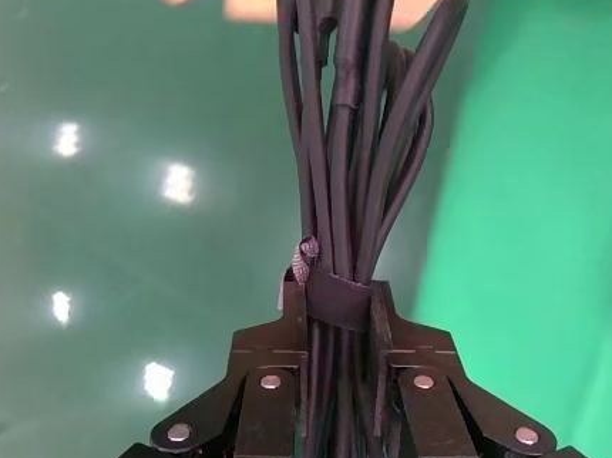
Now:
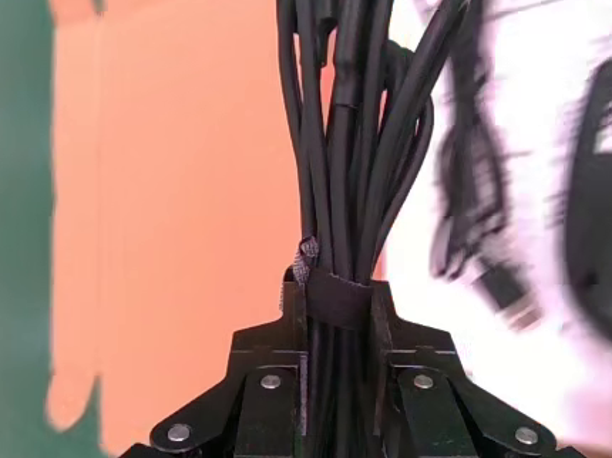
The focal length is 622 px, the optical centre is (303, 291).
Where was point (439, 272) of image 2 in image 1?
out of view
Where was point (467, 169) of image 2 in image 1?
out of view
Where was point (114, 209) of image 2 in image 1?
out of view
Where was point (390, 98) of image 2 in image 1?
moved
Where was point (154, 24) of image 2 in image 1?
out of view
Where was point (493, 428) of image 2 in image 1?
on the gripper
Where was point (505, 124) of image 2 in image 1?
out of view
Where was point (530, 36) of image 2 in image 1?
out of view
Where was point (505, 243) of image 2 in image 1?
out of view
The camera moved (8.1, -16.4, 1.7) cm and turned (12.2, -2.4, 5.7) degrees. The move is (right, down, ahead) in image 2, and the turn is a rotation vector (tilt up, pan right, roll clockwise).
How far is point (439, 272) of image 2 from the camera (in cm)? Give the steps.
In image 1: out of view, so can't triangulate
Depth ≈ 28.6 cm
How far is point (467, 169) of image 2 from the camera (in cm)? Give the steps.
In image 1: out of view, so can't triangulate
Depth ≈ 27.2 cm
